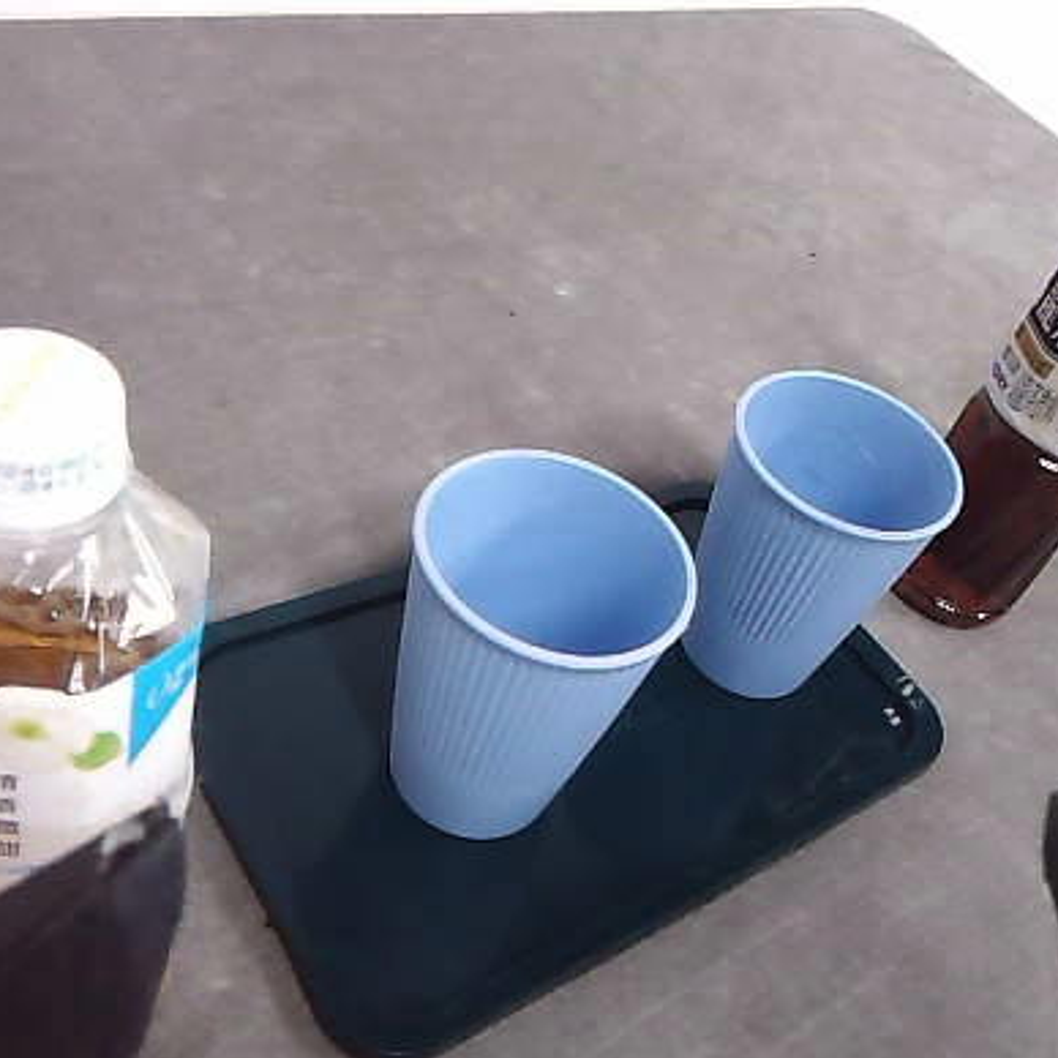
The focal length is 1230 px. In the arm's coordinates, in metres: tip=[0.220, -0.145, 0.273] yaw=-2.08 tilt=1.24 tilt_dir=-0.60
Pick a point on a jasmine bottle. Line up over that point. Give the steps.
Jasmine bottle: at (12, 631)
Going straight down, the gripper lands: below the picture
Gap right in the picture: about -0.087 m
Gap up in the picture: about 0.073 m
Picture right, in the arm's axes = (cos(yaw), sin(yaw)) = (cos(-2.08), sin(-2.08)) = (-0.487, -0.873)
Picture up, in the arm's axes = (-sin(yaw), cos(yaw)) = (0.873, -0.487)
Move = gap right * picture right + gap up * picture up = -0.087 * (-0.487, -0.873) + 0.073 * (0.873, -0.487) = (0.106, 0.040) m
Goal = tip + move = (0.220, -0.145) + (0.106, 0.040) = (0.326, -0.105) m
Distance to move = sqrt(0.106^2 + 0.040^2) = 0.113 m
Lined up to begin with (within 0.02 m)? 0.113 >= 0.02, so no
